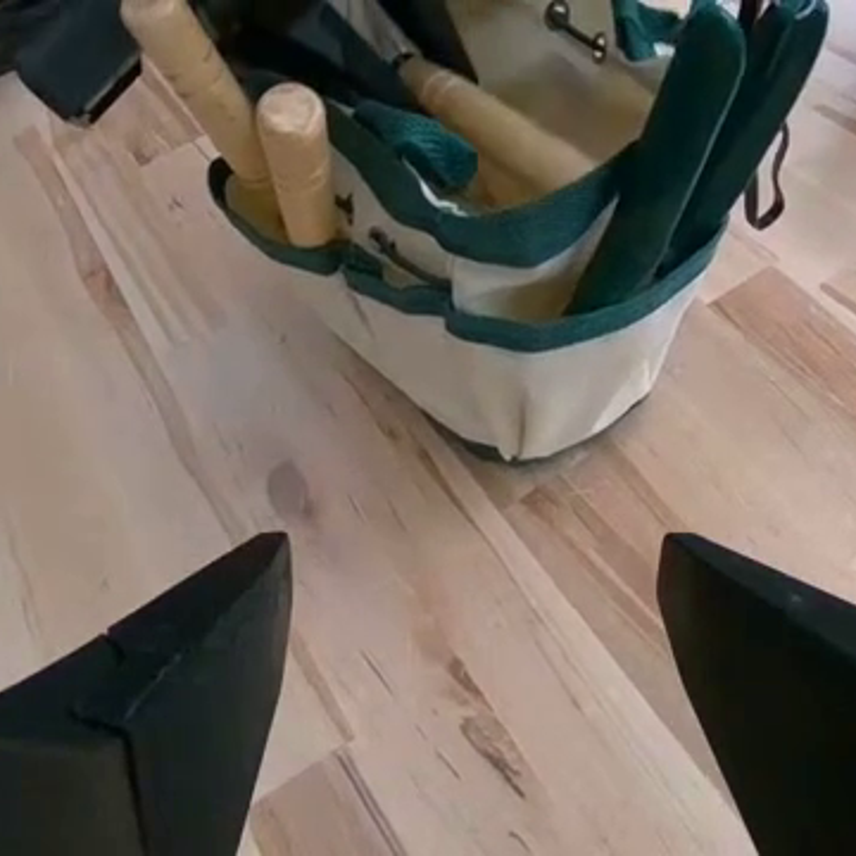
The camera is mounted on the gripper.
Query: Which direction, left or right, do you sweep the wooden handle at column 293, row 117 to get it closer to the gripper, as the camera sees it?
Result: Right.
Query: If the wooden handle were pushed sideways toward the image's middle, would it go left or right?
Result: Right.
